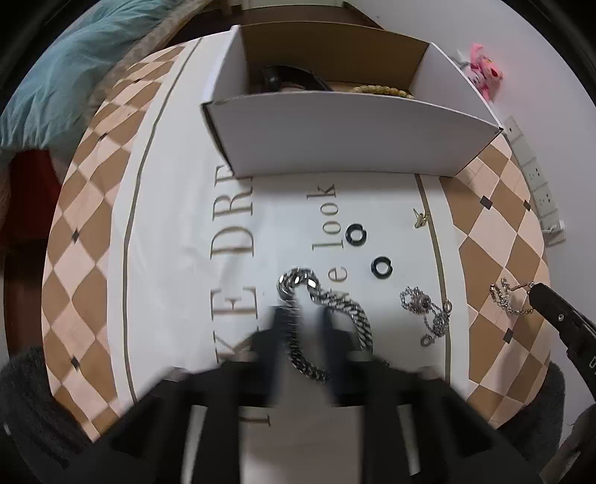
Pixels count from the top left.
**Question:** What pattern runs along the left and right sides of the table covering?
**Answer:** It has a diamond checked pattern in brown and pale pinkish-cream.

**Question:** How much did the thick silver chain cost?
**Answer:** The photo can't tell us that.

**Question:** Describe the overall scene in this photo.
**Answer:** A camera above a dark gripper looks down at a table with a patterned covering that has printed lettering on it. A silver chain, two small dark rings and some finer chain jewellery lie on the table, with an open white box behind them. A blue cushion or piece of bedding is visible at the upper left, and a small pink item is near the wall at the upper right.

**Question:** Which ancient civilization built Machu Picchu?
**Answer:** The Inca.

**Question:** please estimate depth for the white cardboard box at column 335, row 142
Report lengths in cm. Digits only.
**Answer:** 12.0

